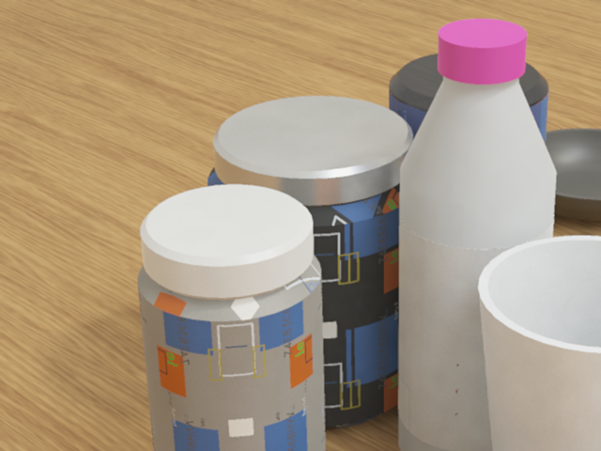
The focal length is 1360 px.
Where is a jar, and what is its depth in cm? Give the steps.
Pixel: (232, 322)
Edges: (141, 321), (321, 316)
Span in pixels = √((321 - 141)² + (321 - 316)²) = 180 px
Real span ≈ 5.8 cm
Depth = focal length × real span / span in pixels = 1360 × 5.8 / 180 = 43.8 cm
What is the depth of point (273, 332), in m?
0.423
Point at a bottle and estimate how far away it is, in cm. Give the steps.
Pixel: (461, 226)
Edges: (399, 234), (551, 235)
Span in pixels = √((551 - 399)² + (235 - 234)²) = 152 px
Real span ≈ 5.4 cm
Depth = focal length × real span / span in pixels = 1360 × 5.4 / 152 = 48.3 cm
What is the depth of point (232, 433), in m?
0.436
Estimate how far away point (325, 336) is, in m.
0.523
